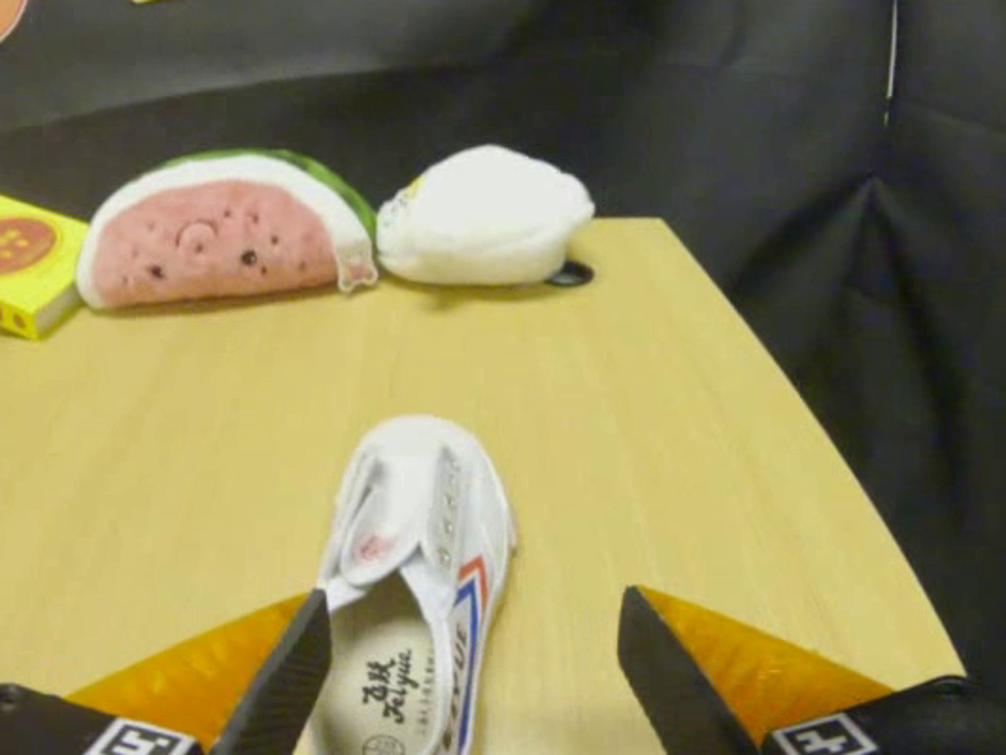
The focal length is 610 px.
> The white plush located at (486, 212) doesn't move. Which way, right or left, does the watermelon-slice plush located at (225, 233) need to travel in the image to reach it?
right
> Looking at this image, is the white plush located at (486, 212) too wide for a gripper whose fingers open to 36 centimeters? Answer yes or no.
No
